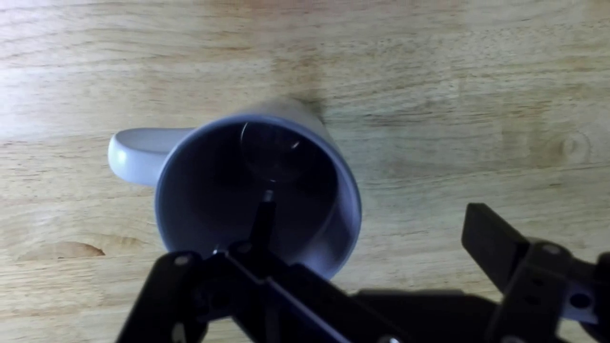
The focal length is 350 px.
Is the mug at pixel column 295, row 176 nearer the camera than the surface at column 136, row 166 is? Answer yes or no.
No
